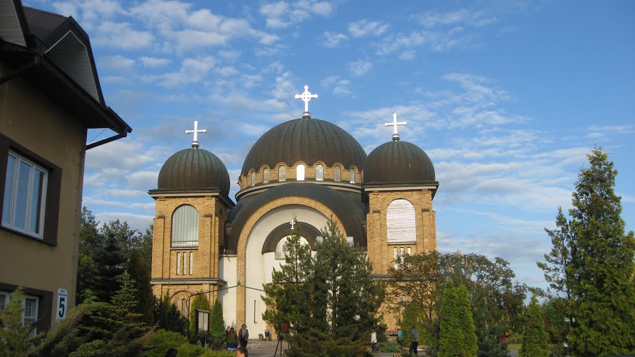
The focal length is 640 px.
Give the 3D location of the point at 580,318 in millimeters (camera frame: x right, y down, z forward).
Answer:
(6252, 3329, 15273)

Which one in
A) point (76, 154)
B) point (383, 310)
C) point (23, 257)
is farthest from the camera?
point (383, 310)

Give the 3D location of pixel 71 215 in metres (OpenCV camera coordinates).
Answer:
(-4.55, 0.67, 11.86)

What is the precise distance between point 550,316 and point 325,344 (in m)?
21.8

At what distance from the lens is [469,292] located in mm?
19859

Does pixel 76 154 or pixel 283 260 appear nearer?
pixel 76 154

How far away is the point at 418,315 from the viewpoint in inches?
1219

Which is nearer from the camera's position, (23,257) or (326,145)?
(23,257)

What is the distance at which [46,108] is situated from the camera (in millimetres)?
10930

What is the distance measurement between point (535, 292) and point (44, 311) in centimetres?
1494

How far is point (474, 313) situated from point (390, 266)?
60.4ft

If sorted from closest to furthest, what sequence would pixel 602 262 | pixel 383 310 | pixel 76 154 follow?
pixel 76 154
pixel 602 262
pixel 383 310

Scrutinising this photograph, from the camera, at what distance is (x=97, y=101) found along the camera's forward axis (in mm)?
11703

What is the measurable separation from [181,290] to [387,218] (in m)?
12.9

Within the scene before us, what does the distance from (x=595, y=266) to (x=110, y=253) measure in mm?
14362

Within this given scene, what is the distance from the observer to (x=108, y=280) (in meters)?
20.3

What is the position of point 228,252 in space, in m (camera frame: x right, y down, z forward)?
(-5.50, 4.56, 39.72)

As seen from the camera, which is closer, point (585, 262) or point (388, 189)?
point (585, 262)

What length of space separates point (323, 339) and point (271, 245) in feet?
68.1

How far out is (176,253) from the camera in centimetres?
3916

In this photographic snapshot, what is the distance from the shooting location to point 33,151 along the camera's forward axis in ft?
34.0

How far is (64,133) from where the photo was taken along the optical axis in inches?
459

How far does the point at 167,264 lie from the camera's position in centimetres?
3878
